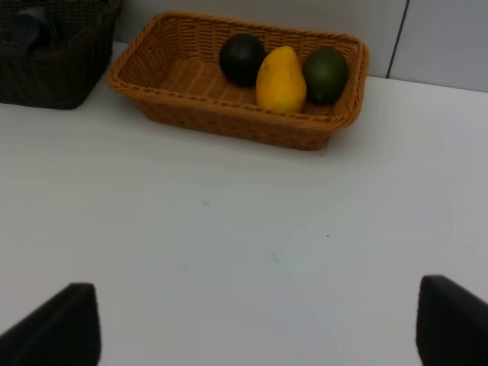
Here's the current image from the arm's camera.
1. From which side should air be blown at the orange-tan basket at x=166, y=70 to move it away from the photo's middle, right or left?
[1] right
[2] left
[1]
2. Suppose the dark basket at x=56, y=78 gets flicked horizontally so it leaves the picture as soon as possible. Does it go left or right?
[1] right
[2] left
[2]
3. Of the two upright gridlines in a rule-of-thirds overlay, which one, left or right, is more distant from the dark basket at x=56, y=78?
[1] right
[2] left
[1]
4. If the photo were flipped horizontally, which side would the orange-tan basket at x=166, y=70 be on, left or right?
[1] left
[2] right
[2]
